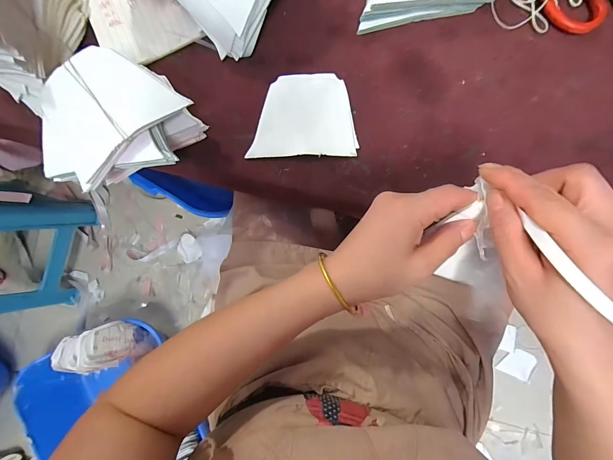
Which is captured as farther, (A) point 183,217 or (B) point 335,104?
(A) point 183,217

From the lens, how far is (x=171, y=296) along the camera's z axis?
3.422 ft

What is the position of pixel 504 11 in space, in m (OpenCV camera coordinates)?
(0.217, -0.240, 0.323)

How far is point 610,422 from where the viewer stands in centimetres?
19.0

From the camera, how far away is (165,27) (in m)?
0.338

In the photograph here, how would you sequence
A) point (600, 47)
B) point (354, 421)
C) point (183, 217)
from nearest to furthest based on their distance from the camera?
point (354, 421)
point (600, 47)
point (183, 217)

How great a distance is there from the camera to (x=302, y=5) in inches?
12.78

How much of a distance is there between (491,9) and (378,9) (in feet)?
0.427

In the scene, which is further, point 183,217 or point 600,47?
point 183,217

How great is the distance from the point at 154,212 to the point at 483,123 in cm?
103.5

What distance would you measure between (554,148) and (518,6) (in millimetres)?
159

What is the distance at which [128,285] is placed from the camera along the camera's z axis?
1.048m

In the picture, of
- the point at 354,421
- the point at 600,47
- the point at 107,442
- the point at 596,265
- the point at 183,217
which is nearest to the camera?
the point at 596,265

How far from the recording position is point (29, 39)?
29.1cm

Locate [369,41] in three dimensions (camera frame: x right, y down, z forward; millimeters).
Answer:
(71, -213, 334)

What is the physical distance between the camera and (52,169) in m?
0.299

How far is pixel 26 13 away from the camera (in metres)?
0.296

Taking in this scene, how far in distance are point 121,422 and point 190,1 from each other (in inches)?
14.44

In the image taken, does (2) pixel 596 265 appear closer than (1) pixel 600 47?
Yes

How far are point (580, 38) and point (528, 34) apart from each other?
0.170ft

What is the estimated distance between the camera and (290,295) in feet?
0.740

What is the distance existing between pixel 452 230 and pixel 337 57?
23.7 cm

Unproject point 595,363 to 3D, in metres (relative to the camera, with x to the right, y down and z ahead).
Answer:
(0.178, 0.082, 0.181)
